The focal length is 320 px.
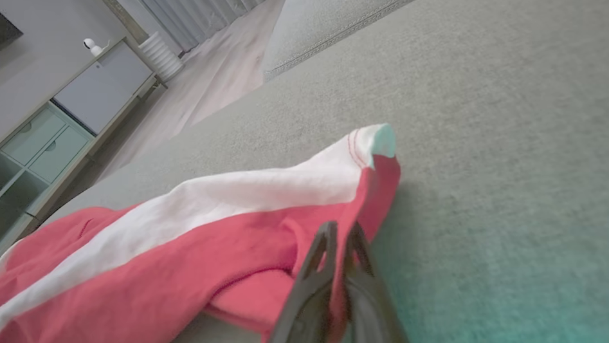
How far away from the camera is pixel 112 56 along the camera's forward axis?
2.566m

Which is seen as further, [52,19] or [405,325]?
[52,19]

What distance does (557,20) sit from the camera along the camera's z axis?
14.8 centimetres

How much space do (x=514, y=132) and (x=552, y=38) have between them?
63 millimetres

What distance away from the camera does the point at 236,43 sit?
266.0 centimetres

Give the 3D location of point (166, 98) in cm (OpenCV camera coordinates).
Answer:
(-108.2, -57.2, 269.7)

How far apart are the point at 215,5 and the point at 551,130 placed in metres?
3.935

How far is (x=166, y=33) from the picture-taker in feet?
12.219

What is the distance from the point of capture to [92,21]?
2.835 meters

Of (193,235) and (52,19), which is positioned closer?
(193,235)

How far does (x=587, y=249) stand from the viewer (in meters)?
0.078

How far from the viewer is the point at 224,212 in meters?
0.138

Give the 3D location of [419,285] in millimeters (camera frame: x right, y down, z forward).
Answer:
(38, 37, 98)

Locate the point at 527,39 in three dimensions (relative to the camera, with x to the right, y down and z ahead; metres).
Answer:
(0.108, -0.065, 0.149)

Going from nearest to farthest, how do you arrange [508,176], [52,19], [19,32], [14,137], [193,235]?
[508,176] < [193,235] < [14,137] < [19,32] < [52,19]

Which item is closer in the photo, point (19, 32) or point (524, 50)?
point (524, 50)

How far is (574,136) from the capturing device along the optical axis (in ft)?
0.334

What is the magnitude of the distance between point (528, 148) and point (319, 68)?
0.642ft

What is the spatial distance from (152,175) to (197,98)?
194.7 centimetres

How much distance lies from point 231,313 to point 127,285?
0.156ft

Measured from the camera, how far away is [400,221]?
117 millimetres

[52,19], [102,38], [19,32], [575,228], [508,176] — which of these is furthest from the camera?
[102,38]

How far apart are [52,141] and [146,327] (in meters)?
2.341
